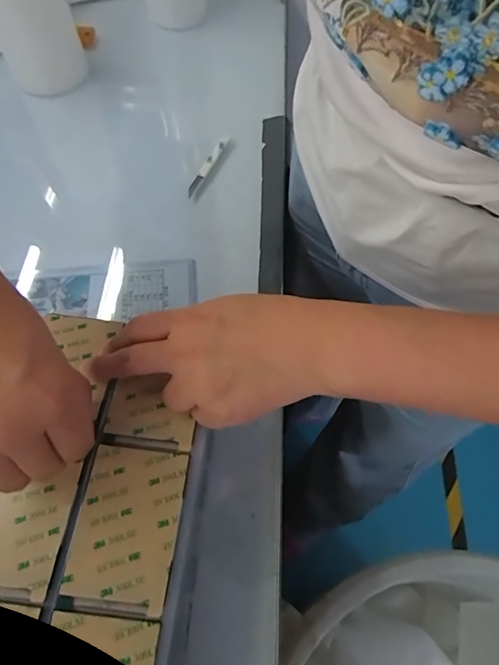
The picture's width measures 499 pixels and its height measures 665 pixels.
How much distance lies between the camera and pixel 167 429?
0.284 meters

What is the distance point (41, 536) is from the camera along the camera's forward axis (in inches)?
10.00

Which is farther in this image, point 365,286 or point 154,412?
point 365,286

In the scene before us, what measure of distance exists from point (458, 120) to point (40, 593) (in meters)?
0.314

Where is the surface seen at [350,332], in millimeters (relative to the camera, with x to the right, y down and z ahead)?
(56, 0, 234)

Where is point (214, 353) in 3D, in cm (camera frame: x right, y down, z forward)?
(-2.1, 1.2, 24.9)

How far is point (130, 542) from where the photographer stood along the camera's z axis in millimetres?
253

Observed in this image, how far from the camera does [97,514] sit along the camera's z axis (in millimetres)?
258

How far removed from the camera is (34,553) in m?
0.249

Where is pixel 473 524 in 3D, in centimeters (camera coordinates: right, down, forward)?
(60.0, 51.3, 112.1)

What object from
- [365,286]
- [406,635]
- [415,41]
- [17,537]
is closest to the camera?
[415,41]

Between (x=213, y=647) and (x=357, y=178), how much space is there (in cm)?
35.0

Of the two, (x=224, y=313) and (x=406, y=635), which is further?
(x=406, y=635)

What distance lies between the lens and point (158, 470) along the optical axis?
0.272m

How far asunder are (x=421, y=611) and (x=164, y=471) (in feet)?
2.262

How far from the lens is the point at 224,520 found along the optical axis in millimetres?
348

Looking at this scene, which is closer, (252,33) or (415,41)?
(415,41)

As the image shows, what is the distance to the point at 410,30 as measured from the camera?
5.52 inches

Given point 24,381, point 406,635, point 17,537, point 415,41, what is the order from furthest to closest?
point 406,635, point 17,537, point 24,381, point 415,41

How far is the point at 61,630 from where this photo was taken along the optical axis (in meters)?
0.232

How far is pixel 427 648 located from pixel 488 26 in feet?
2.555

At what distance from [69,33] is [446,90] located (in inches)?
23.18

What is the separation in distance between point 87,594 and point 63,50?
630 millimetres
